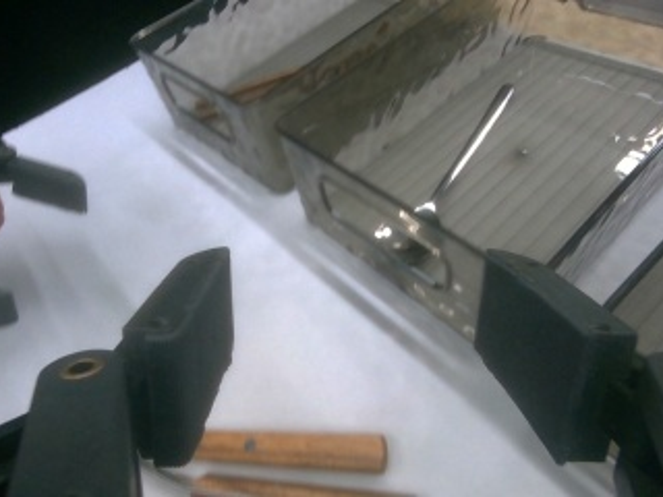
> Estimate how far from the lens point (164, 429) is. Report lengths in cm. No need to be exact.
7
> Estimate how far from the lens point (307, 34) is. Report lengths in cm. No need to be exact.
44
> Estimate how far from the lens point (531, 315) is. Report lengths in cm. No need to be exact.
8
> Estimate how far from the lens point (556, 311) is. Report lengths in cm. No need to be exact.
8
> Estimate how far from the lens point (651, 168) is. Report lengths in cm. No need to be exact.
20
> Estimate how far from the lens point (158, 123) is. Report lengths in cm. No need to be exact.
39
